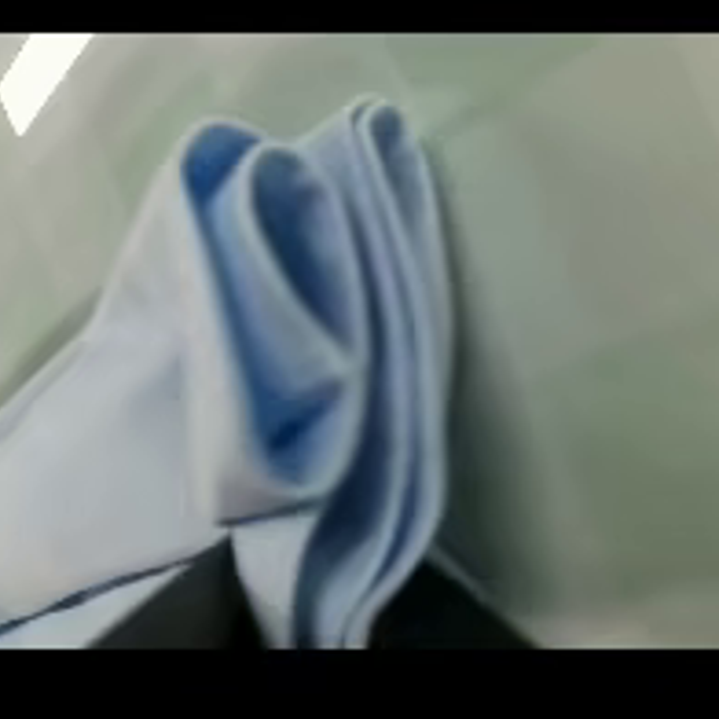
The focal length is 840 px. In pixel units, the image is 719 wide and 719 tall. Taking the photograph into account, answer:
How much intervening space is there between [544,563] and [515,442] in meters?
0.023

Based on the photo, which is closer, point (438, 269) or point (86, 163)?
point (438, 269)

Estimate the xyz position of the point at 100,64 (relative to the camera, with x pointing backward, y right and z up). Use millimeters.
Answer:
(-181, -56, 64)

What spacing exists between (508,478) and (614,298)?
0.127ft

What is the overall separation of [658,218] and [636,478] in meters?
0.041

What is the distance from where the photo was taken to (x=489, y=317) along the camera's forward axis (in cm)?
14.3

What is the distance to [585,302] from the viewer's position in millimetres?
133

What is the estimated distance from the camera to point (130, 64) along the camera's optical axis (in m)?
0.176

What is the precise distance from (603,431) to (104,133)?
125 mm

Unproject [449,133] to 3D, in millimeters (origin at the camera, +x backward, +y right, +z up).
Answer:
(-137, 14, 36)

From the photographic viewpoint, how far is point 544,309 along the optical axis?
5.39 inches

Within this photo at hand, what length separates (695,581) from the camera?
136 millimetres

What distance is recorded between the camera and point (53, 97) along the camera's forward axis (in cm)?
19.4

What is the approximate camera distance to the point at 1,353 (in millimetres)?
244

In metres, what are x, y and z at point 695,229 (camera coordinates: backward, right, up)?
(-0.120, 0.046, 0.018)

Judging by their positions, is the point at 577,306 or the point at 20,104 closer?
the point at 577,306

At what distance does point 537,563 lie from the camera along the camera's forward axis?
6.01 inches

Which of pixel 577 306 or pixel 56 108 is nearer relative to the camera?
pixel 577 306

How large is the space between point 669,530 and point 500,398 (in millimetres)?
34

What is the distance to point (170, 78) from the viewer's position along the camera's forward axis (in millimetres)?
170
